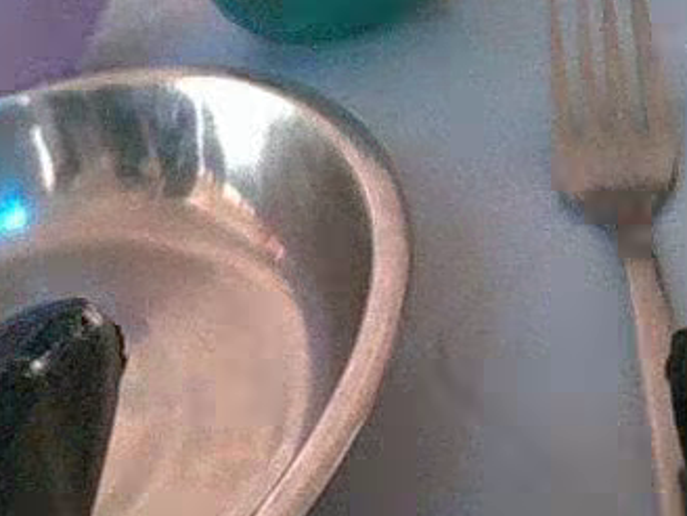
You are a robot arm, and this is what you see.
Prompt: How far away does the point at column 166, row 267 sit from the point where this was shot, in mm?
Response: 166

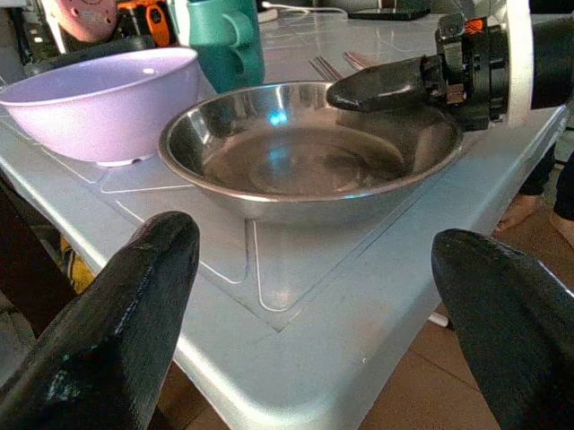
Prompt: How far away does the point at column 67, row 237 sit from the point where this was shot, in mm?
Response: 222

